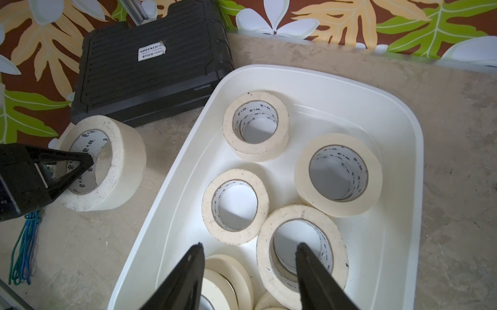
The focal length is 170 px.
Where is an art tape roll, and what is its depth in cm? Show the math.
Pixel: (87, 196)
Opposite edges: (101, 209), (104, 116)
Size in the image = √((104 - 101)² + (209 - 116)²) = 93 px
Physical size ≈ 11.3 cm
Depth = focal length × physical size / size in the image = 170 × 11.3 / 93 = 20.7 cm
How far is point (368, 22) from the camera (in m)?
0.389
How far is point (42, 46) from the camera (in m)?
0.420
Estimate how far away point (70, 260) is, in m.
0.344
